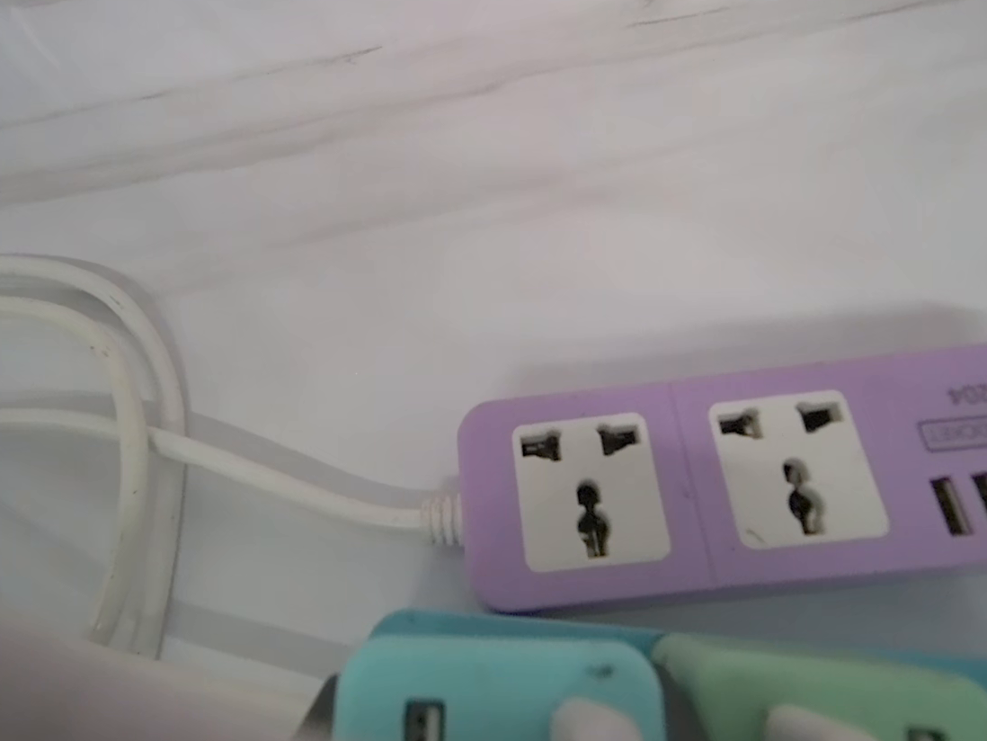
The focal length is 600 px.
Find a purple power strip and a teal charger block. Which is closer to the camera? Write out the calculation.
Purple power strip: pixel (955, 458), depth ≈ 14.0 cm
Teal charger block: pixel (500, 682), depth ≈ 7.6 cm
Depths: 7.6 < 14.0
Closer: teal charger block
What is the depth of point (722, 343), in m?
0.188
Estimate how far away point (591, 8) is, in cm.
25.6
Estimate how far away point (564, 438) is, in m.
0.151
